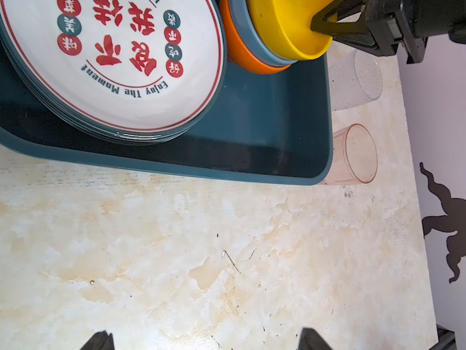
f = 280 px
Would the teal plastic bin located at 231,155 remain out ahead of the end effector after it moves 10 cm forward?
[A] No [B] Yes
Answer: B
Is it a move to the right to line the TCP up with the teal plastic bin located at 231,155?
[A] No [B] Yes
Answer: B
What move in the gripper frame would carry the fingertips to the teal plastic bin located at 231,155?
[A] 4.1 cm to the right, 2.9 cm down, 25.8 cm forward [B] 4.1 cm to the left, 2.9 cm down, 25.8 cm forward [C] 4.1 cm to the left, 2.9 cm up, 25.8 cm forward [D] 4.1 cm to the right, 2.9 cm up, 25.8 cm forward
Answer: A
